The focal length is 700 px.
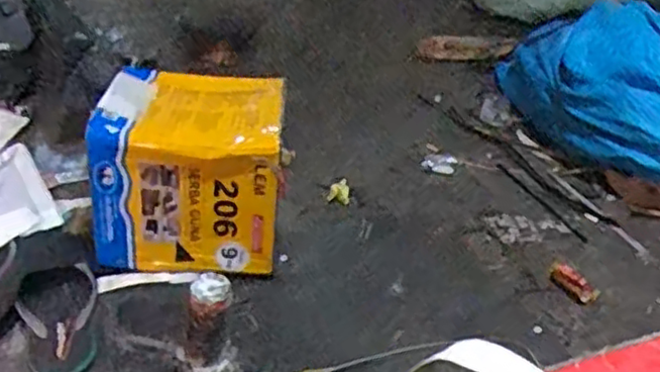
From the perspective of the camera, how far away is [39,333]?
0.902 m

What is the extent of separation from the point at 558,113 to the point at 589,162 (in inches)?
4.43

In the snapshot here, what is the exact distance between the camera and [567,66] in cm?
132.2

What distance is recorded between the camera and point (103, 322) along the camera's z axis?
91.2 cm

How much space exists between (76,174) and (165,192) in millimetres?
387

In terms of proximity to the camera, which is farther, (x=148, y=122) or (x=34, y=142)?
(x=34, y=142)

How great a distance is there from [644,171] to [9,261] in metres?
1.039

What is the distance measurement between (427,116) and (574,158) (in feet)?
1.284

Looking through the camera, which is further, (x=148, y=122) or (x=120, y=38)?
(x=120, y=38)

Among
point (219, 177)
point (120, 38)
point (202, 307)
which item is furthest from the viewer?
point (120, 38)

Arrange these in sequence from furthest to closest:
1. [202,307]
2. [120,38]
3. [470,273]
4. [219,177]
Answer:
[120,38], [470,273], [219,177], [202,307]

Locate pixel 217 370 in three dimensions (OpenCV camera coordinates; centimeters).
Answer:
(-13.6, 22.3, 84.2)

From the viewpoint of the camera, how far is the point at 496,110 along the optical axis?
1.468m

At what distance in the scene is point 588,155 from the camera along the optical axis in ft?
4.210

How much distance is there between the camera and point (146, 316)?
927 millimetres

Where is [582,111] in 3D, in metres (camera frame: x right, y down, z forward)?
(0.460, -0.135, 1.267)

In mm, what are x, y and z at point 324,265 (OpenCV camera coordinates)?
(-9, 124, 1093)

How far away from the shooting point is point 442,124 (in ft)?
5.135

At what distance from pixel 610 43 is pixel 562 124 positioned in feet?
0.546

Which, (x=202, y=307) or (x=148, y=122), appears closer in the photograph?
(x=202, y=307)

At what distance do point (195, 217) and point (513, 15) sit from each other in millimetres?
1497

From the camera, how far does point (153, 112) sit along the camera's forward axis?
976 millimetres

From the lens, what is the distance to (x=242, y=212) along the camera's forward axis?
953 mm
